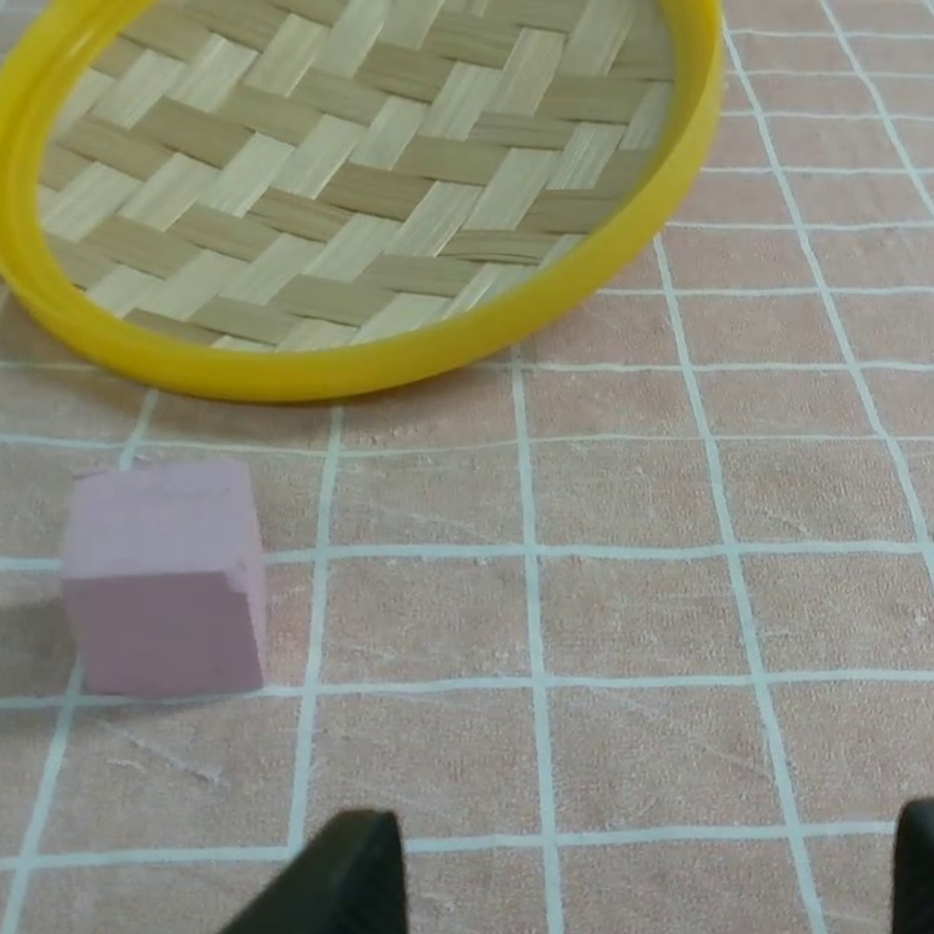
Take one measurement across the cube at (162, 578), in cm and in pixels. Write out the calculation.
Physical span ≈ 4.7 cm
Opposite edges: (157, 466), (169, 697)
Span in the image = √((169 - 157)² + (697 - 466)²) = 231 px
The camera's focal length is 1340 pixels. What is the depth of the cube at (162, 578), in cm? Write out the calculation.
Distance from the camera = focal length · physical span / span in the image = 1340 · 4.7 / 231 = 27.3 cm
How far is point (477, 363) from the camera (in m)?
0.368
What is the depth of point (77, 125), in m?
0.420
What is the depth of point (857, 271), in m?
0.417
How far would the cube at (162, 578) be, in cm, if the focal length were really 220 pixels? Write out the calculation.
Distance from the camera = focal length · physical span / span in the image = 220 · 4.7 / 231 = 4.5 cm
